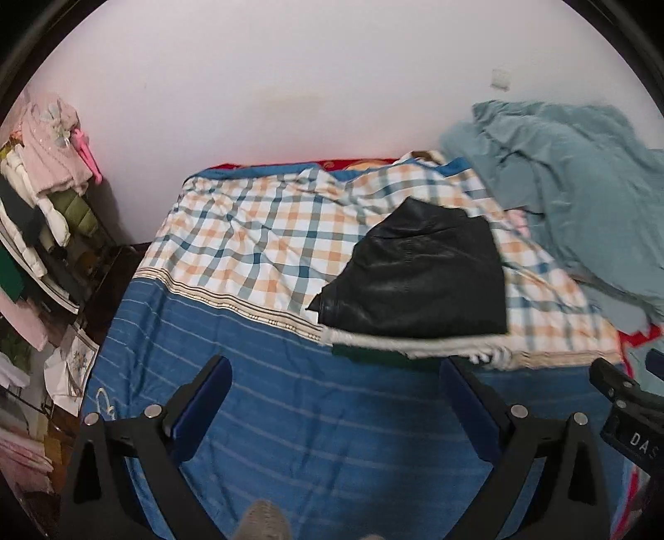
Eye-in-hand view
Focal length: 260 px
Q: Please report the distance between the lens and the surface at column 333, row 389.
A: Close to 0.401m.
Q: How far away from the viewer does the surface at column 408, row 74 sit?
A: Around 0.586m.
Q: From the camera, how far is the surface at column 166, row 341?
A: Around 0.467m.
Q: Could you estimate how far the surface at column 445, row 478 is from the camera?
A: That's 0.284m.
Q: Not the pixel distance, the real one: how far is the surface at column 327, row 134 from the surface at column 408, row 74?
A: About 0.365m apart.
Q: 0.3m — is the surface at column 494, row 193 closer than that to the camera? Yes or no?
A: No
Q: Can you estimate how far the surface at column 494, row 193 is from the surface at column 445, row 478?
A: It comes to 0.670m.
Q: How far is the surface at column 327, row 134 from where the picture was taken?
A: 0.803m from the camera.
